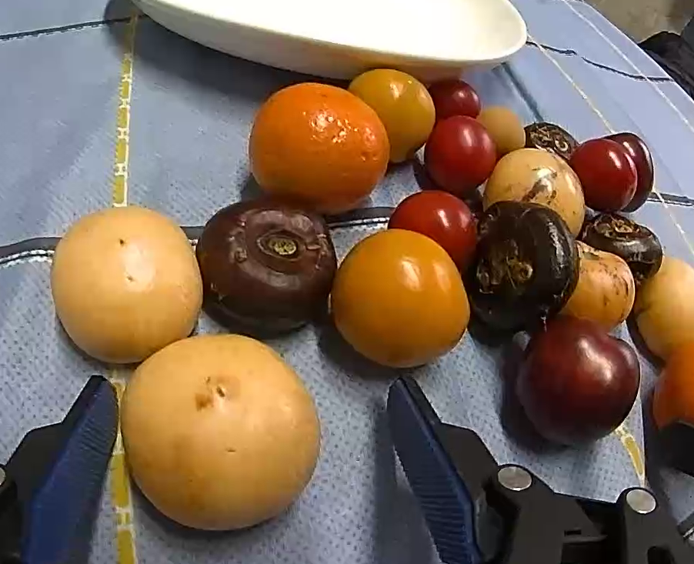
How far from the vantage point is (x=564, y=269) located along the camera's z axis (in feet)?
0.434

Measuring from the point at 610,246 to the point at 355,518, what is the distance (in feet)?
0.457

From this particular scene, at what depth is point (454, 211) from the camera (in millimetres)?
149

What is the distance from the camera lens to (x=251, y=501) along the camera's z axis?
8.9 cm

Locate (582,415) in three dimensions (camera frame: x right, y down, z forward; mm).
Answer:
(69, 38, 121)

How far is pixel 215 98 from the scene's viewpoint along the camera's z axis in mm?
194

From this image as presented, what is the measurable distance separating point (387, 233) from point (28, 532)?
4.30 inches

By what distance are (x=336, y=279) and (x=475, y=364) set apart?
5.8cm

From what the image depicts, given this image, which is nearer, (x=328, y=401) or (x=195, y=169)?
(x=328, y=401)

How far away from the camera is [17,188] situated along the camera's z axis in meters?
0.142

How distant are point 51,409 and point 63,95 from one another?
14.8 centimetres

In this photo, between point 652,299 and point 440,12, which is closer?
point 652,299

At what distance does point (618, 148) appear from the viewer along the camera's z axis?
0.581ft

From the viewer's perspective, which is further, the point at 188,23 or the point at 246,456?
the point at 188,23

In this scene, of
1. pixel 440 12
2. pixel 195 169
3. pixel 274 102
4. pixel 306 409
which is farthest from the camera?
pixel 440 12

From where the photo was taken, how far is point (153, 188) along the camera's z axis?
0.517 feet

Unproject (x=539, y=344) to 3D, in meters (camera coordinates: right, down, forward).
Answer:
(0.057, 0.018, 0.130)

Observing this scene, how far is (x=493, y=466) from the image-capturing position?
0.086 meters

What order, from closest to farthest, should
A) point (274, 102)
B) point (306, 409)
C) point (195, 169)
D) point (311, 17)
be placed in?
point (306, 409) < point (274, 102) < point (195, 169) < point (311, 17)

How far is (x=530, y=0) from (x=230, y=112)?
42.2 cm

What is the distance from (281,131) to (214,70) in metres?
0.098

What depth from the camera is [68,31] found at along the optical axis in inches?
8.10

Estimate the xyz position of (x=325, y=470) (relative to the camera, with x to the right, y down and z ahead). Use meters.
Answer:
(-0.004, 0.051, 0.121)
